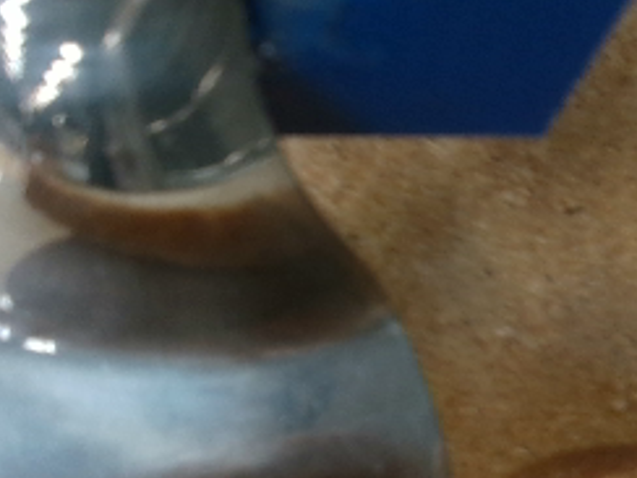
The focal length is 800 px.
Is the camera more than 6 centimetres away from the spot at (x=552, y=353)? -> Yes.
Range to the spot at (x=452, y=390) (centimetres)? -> ~13.7 centimetres.
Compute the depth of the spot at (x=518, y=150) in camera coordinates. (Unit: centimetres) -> ~13.5 centimetres.
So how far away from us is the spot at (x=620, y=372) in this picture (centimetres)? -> ~13.6 centimetres.
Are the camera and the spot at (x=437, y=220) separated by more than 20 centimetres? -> No.
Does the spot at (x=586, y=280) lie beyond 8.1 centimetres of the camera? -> Yes.
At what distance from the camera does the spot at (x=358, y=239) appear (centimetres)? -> ~13.7 centimetres.
